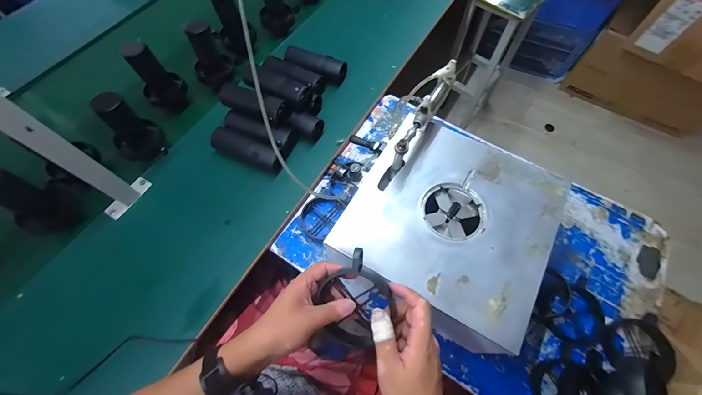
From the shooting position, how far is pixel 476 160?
0.53 m

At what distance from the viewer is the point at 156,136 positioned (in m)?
0.70

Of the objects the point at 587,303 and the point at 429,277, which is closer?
the point at 429,277

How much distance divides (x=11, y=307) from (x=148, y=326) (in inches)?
10.76

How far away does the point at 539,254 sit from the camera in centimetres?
45.0

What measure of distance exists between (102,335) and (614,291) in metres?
0.96

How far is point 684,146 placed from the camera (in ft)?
5.08

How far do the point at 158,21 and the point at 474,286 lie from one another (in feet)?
4.14

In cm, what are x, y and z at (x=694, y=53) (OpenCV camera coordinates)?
(139.5, -58.7, 123.2)

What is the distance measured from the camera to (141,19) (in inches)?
39.15

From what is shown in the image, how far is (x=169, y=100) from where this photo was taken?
2.491 ft

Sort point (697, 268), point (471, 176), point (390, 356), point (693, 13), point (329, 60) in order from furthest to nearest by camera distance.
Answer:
point (697, 268), point (693, 13), point (329, 60), point (471, 176), point (390, 356)

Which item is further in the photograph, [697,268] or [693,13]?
[697,268]

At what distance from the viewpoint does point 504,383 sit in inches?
20.32

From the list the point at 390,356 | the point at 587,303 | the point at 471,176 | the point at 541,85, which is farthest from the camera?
the point at 541,85

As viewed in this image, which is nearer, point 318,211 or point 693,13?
point 318,211

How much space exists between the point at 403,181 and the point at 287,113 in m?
0.33

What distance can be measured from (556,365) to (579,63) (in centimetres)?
181.7

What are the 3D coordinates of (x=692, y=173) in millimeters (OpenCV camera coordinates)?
(1727, -124, 1537)

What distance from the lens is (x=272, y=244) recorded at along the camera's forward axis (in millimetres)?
624

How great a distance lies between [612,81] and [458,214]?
176.6 cm

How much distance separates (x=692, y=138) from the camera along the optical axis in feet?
5.02

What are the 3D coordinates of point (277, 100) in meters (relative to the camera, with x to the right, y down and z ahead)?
(-0.158, -0.209, 0.648)
